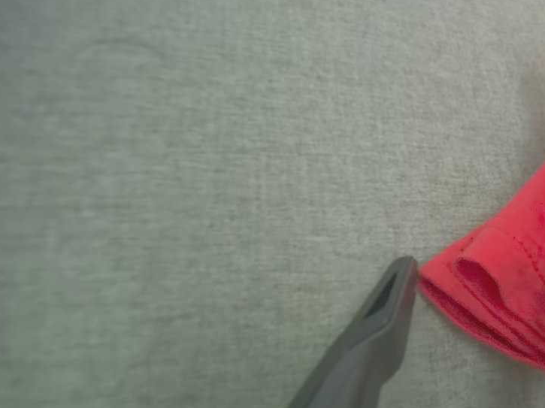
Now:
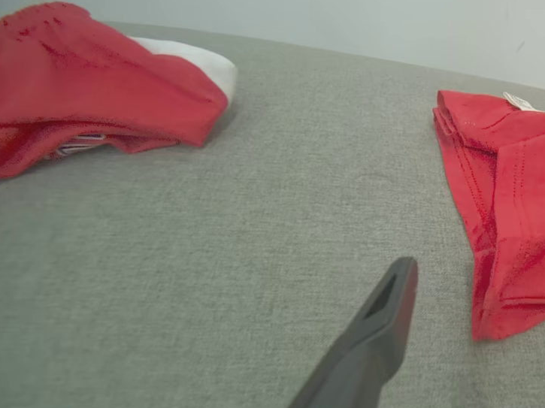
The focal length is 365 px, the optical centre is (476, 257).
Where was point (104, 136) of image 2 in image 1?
out of view
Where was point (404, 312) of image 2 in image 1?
on the gripper
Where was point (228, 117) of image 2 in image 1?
out of view
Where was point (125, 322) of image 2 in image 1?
out of view
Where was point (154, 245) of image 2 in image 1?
out of view
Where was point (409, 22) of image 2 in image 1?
out of view
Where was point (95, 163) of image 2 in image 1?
out of view
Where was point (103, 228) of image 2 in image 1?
out of view
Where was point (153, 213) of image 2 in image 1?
out of view
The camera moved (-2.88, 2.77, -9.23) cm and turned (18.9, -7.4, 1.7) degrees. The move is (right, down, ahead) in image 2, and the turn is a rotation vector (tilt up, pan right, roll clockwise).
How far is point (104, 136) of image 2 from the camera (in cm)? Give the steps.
Match in image 1: out of view, so can't triangulate
Estimated depth ≈ 17.7 cm
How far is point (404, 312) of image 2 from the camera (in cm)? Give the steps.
Match in image 1: it moves with the camera, so can't triangulate
Estimated depth ≈ 9.2 cm
